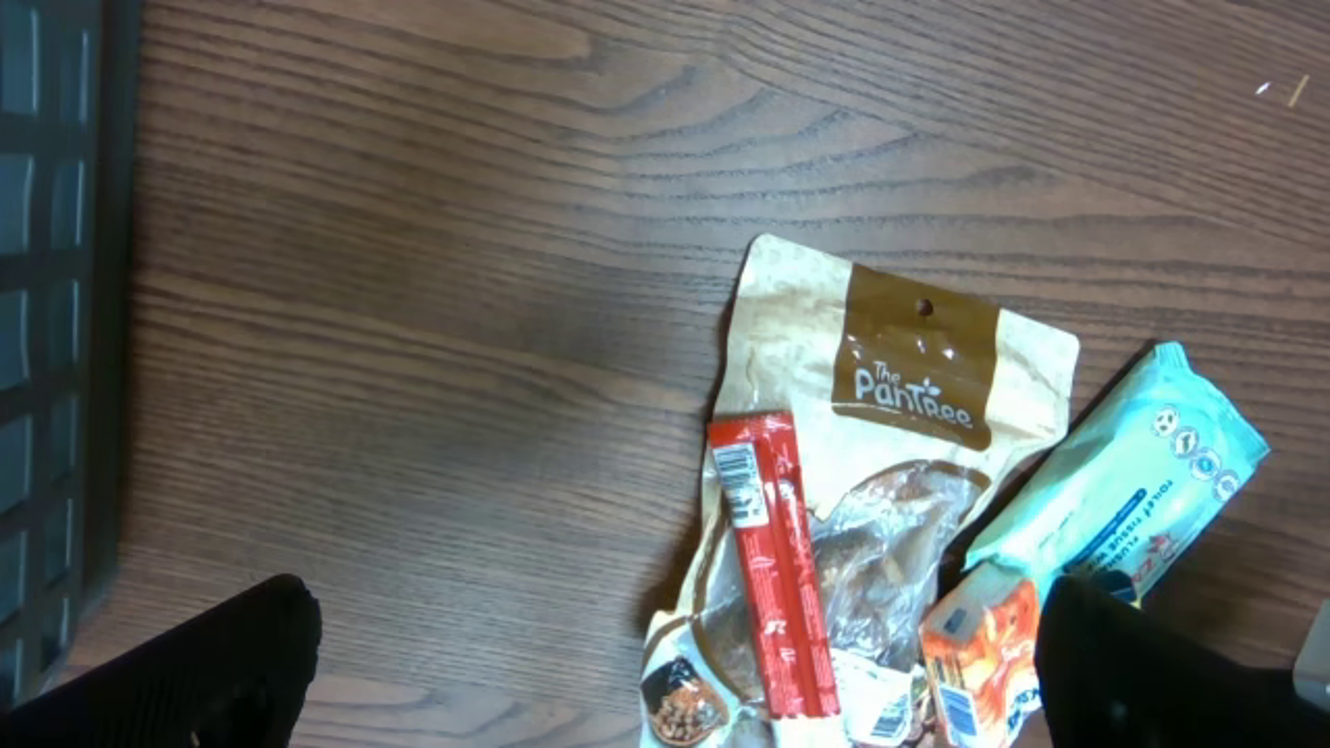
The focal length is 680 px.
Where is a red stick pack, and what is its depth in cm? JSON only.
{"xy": [755, 445], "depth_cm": 25.9}
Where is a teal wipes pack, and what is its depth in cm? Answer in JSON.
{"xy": [1133, 485], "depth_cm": 29.2}
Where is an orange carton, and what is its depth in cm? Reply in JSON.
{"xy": [981, 626], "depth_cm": 26.8}
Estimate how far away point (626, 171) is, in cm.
25.8
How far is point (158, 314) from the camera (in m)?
0.249
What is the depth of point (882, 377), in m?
0.266
